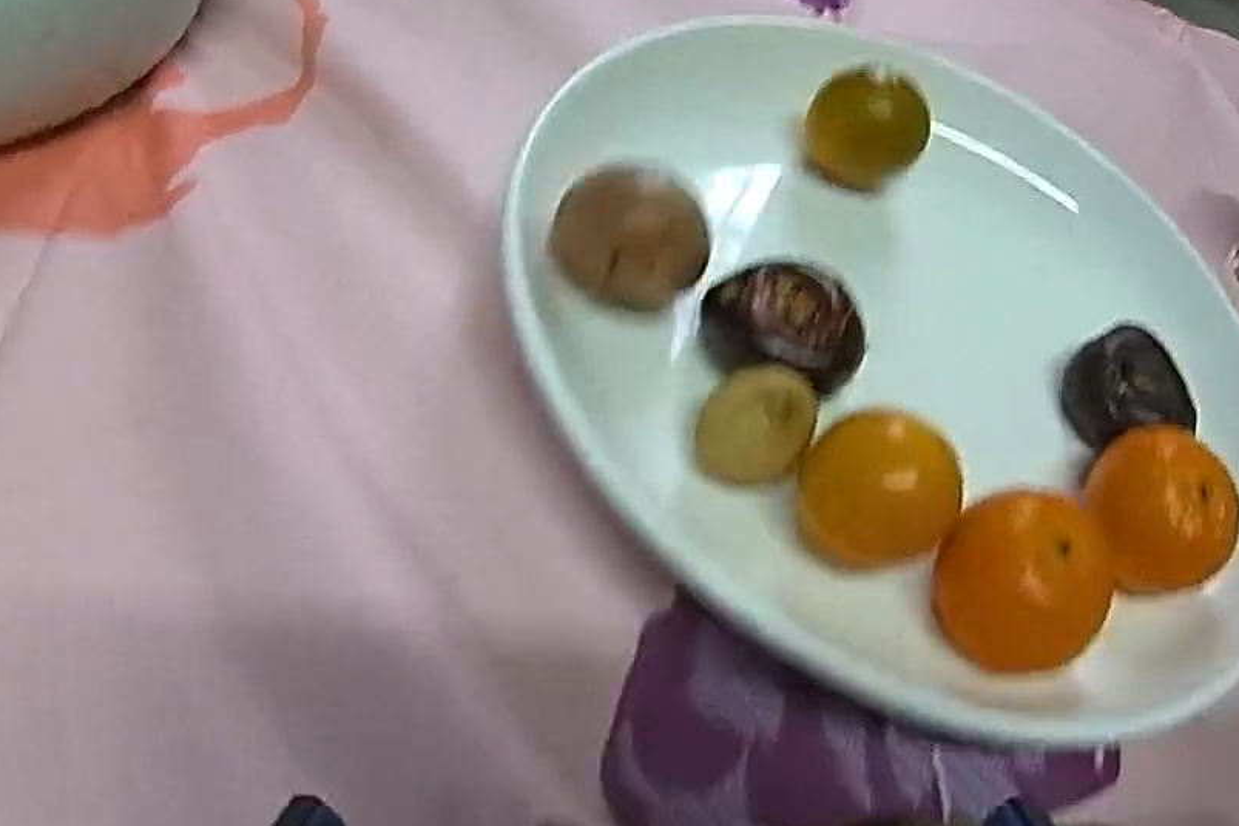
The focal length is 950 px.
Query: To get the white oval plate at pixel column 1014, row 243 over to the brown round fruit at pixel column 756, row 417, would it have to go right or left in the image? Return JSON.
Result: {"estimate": "left"}
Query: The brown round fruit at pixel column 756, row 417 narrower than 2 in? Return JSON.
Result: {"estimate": true}
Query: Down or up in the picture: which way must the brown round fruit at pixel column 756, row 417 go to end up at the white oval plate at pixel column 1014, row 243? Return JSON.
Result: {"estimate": "up"}
